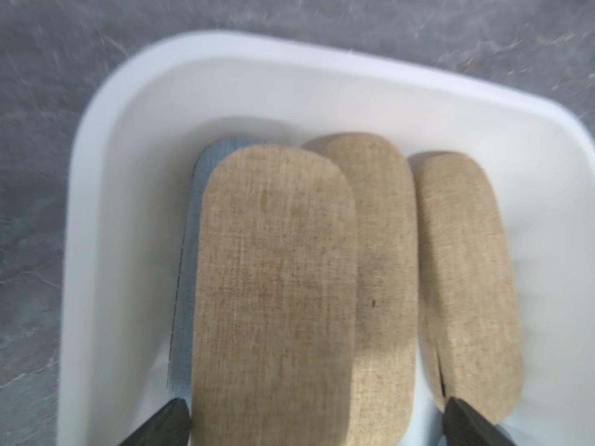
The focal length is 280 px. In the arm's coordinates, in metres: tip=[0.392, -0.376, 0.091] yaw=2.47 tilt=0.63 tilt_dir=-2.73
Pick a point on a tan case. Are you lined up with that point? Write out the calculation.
Tan case: at (275, 301)
Spot straight below the gripper: (313, 401)
Offset right in the picture ~ -0.015 m
Offset up in the picture ~ 0.034 m
Picture right, in the arm's axes = (cos(yaw), sin(yaw)) = (cos(2.47), sin(2.47)) = (-0.783, 0.622)
Picture up, in the arm's axes = (-sin(yaw), cos(yaw)) = (-0.622, -0.783)
Move = offset right * picture right + offset up * picture up = -0.015 * (-0.783, 0.622) + 0.034 * (-0.622, -0.783) = (-0.009, -0.036) m
Goal = tip + move = (0.392, -0.376) + (-0.009, -0.036) = (0.383, -0.412) m
Length of the move = sqrt((-0.009)**2 + (-0.036)**2) = 0.037 m
Lined up (within 0.02 m)? 0.037 >= 0.02, so no
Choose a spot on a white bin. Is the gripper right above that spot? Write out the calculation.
White bin: at (124, 127)
Spot straight below the gripper: (313, 401)
Offset right in the picture ~ -0.063 m
Offset up in the picture ~ 0.087 m
Picture right, in the arm's axes = (cos(yaw), sin(yaw)) = (cos(2.47), sin(2.47)) = (-0.783, 0.622)
Picture up, in the arm's axes = (-sin(yaw), cos(yaw)) = (-0.622, -0.783)
Move = offset right * picture right + offset up * picture up = -0.063 * (-0.783, 0.622) + 0.087 * (-0.622, -0.783) = (-0.005, -0.107) m
Goal = tip + move = (0.392, -0.376) + (-0.005, -0.107) = (0.387, -0.483) m
Length of the move = sqrt((-0.005)**2 + (-0.107)**2) = 0.107 m
Lined up (within 0.02 m)? 0.107 >= 0.02, so no
